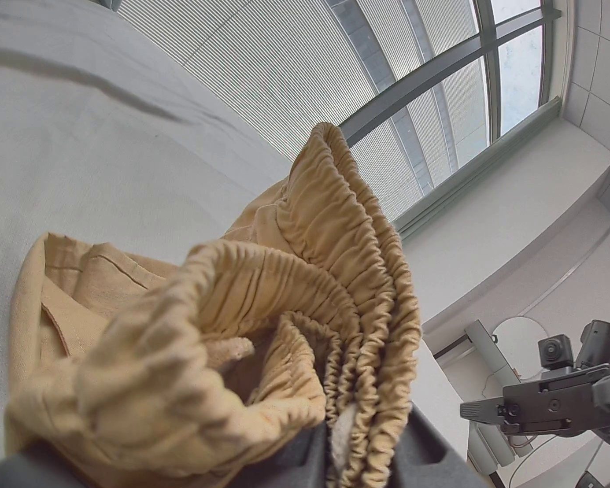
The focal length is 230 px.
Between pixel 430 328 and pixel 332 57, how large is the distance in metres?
2.267

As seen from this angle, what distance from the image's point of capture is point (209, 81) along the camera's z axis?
0.887m

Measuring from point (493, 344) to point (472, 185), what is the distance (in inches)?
59.47

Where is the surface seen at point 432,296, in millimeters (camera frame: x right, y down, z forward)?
(1047, 429, 1658)

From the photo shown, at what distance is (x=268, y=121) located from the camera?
44.62 inches

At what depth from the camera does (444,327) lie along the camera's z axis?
1.995 metres

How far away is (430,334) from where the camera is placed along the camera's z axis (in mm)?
2039

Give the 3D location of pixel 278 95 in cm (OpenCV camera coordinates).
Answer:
(-15.8, -73.8, 105.1)

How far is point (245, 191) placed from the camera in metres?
0.479

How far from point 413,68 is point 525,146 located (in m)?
1.510

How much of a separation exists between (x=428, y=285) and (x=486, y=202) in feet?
3.007

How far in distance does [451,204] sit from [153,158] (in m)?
2.123

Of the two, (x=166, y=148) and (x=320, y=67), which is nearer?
(x=166, y=148)

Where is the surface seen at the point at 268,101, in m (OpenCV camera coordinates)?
(-0.201, -0.705, 1.055)

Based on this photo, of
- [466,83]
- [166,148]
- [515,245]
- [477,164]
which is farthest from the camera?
[477,164]

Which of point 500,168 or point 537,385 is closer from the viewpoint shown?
point 537,385

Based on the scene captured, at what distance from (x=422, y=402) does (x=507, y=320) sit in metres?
2.245

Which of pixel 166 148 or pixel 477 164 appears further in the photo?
pixel 477 164

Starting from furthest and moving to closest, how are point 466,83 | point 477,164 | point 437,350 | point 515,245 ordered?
point 437,350 → point 477,164 → point 515,245 → point 466,83

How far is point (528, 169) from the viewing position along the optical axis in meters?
1.429

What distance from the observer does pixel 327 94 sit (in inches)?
44.33

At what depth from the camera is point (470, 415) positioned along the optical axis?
12.0cm

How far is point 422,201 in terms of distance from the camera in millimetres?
1778
